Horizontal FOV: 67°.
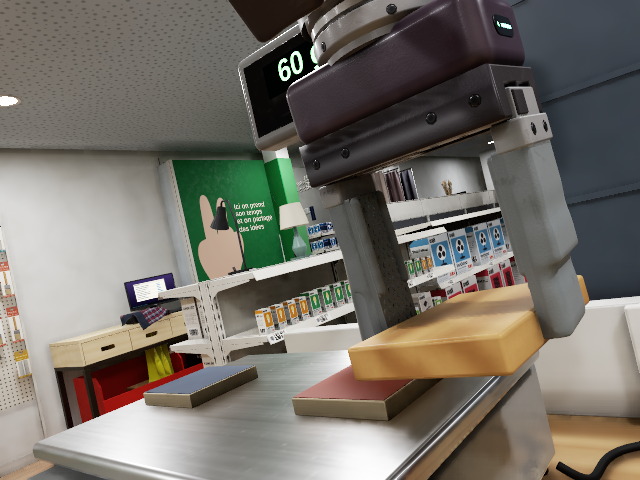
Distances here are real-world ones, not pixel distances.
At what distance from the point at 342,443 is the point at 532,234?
0.453 feet

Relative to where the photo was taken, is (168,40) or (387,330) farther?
(168,40)

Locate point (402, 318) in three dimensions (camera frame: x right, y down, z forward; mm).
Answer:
(42, 40, 245)

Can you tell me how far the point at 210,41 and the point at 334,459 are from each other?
308.8 centimetres

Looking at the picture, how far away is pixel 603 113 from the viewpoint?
1.504 feet

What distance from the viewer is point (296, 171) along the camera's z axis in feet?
20.42

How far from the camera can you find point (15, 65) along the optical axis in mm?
2710

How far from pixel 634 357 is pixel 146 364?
14.870ft

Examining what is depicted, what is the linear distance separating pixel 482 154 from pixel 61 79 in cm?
945.5

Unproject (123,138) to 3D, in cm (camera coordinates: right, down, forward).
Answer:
(-177.3, -91.6, 438.2)

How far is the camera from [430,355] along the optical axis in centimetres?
18.2

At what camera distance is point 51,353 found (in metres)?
3.90

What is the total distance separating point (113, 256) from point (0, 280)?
95.9 centimetres

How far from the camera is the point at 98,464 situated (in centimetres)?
30.3

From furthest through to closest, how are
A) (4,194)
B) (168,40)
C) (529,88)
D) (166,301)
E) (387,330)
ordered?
(166,301), (4,194), (168,40), (387,330), (529,88)

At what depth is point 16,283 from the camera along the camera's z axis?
3.83 meters

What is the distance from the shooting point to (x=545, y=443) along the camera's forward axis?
349 mm

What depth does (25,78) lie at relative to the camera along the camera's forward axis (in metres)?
2.88

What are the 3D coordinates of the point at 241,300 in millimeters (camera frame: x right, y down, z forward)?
(-393, 303, 2435)

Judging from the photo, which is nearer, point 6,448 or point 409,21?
point 409,21

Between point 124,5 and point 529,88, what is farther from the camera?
point 124,5

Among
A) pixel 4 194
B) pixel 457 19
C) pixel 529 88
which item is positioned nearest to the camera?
pixel 457 19

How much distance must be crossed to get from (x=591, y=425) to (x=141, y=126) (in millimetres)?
4299
